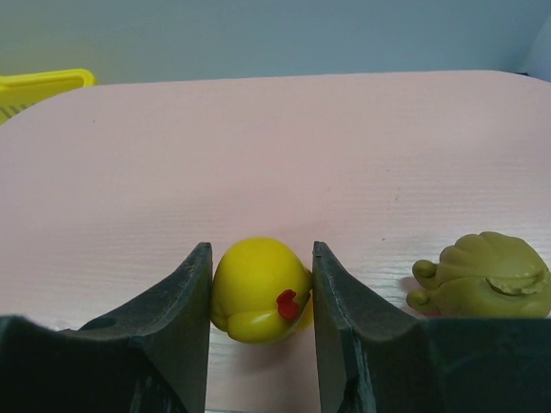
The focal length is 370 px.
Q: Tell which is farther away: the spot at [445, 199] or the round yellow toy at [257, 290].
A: The spot at [445, 199].
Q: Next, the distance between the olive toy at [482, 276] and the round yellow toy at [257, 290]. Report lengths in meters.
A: About 0.071 meters apart.
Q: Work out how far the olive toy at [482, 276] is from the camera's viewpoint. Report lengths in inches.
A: Looks like 4.6 inches.
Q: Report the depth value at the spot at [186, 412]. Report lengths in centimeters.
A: Roughly 8.6 centimeters.
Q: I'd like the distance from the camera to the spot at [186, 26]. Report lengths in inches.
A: About 19.5 inches from the camera.
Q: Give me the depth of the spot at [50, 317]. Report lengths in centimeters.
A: Roughly 18.1 centimeters from the viewpoint.
